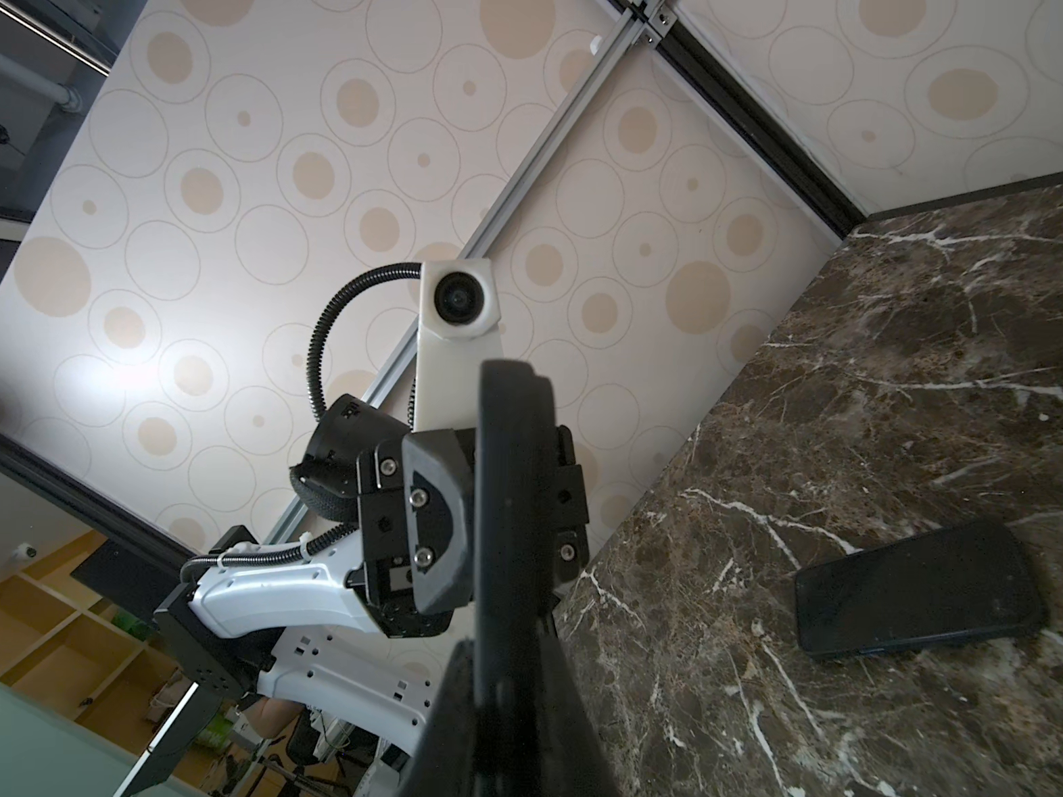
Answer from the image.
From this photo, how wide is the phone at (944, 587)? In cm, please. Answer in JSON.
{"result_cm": 7.3}
